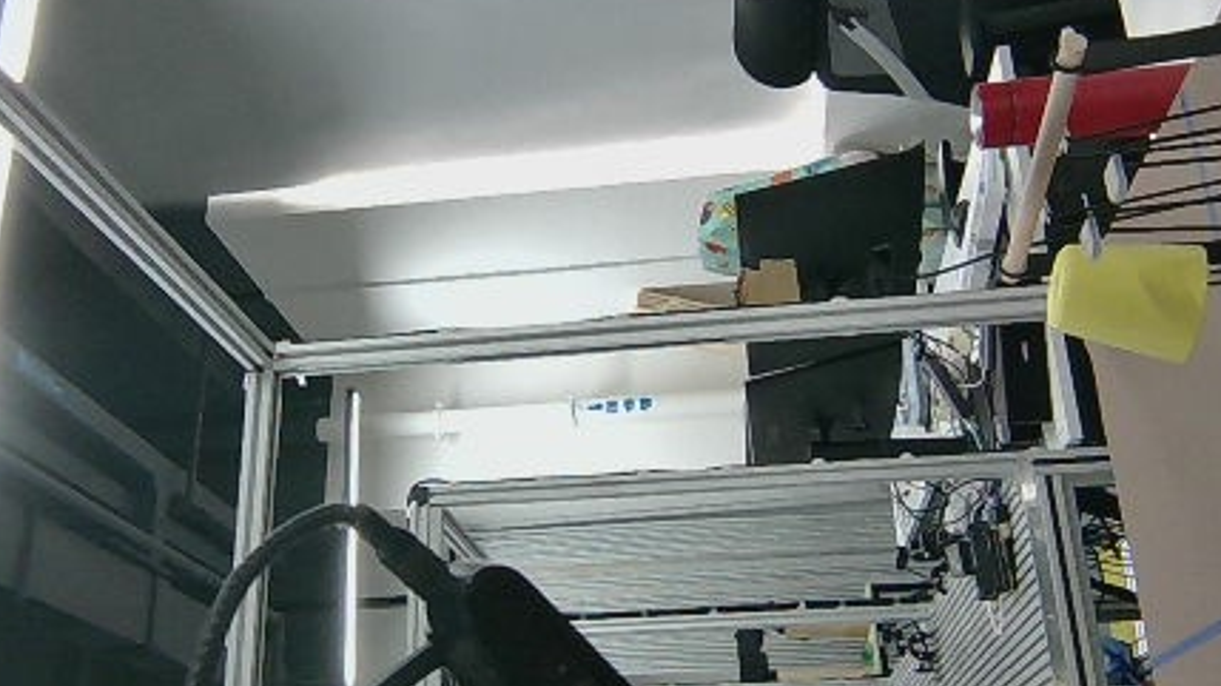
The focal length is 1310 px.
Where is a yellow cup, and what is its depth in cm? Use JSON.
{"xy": [1137, 300], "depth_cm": 82.2}
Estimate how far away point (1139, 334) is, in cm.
83.3
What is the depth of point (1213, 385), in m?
1.047
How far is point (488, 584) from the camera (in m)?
0.351
